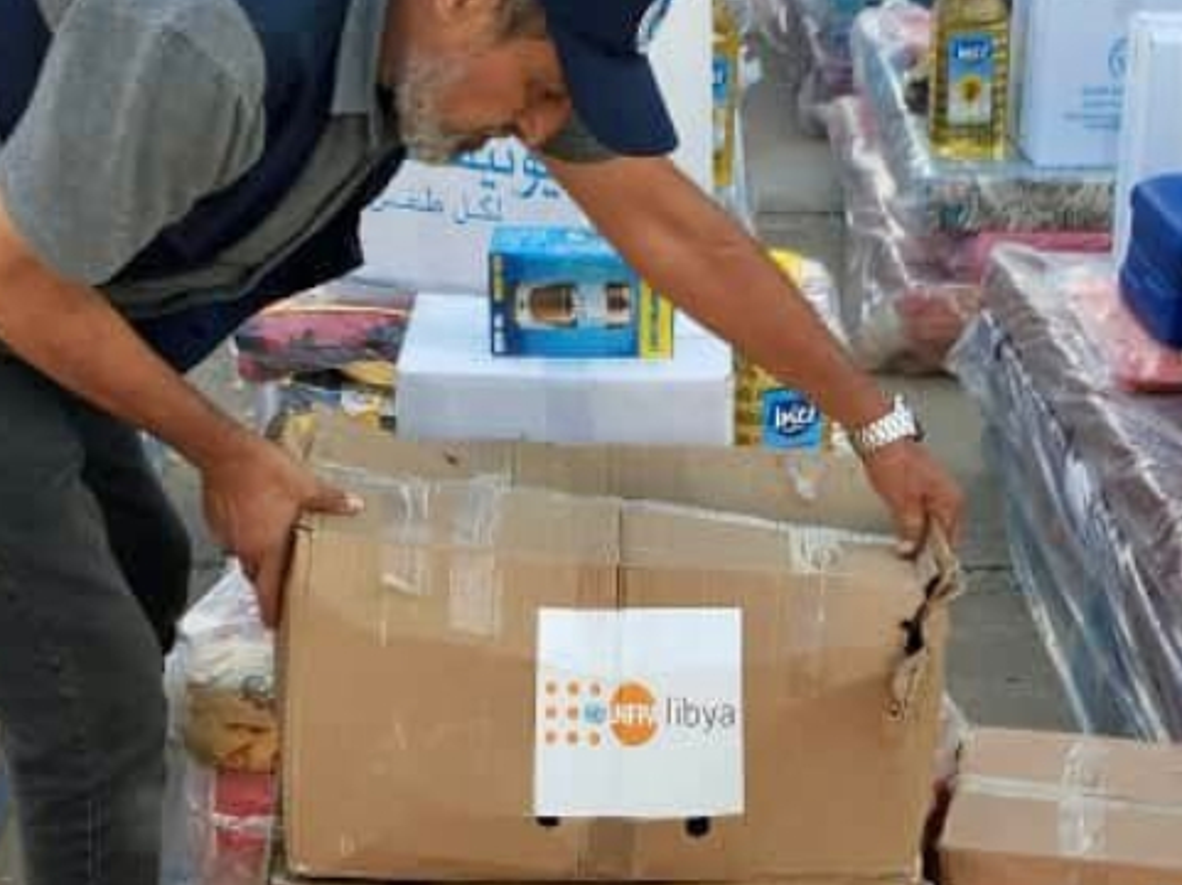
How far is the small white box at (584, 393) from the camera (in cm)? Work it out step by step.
Edge pixels: (395, 364), (731, 375)
Real span ~ 30.3 cm
Span in the image = sqrt((731 - 395)**2 + (375 - 364)**2) = 336 px
Focal length ~ 2240 px
Distance = focal length * real span / span in the image = 2240 * 30.3 / 336 = 202.0 cm
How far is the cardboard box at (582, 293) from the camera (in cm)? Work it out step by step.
Edge pixels: (488, 308), (674, 309)
Real span ~ 17.1 cm
Span in the image = sqrt((674 - 488)**2 + (309 - 308)**2) = 186 px
Distance = focal length * real span / span in the image = 2240 * 17.1 / 186 = 205.9 cm
